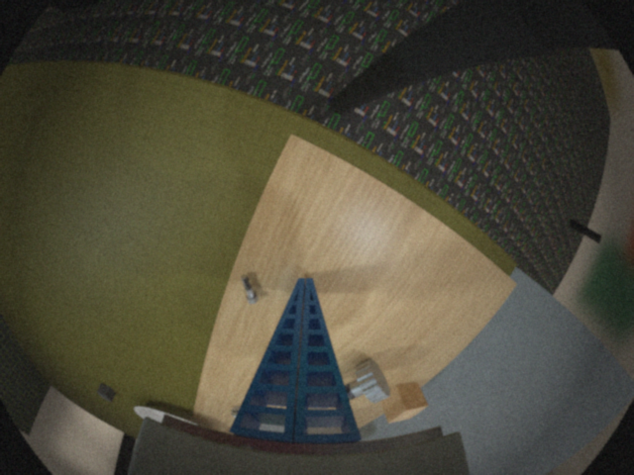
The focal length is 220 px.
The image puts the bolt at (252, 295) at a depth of 14.6 cm.
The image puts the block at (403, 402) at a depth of 22.5 cm.
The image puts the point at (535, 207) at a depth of 124.2 cm.
